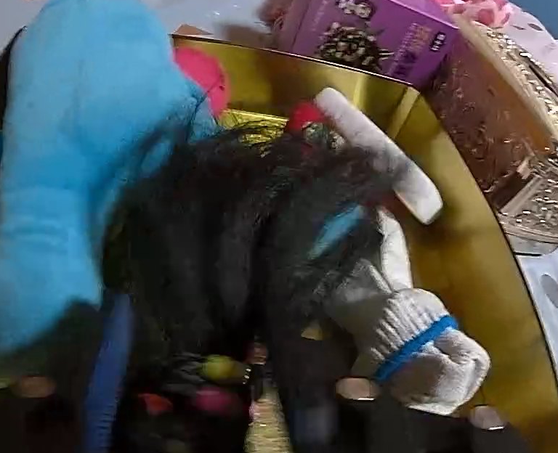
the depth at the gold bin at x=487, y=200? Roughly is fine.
24 cm
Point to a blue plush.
x=66, y=143
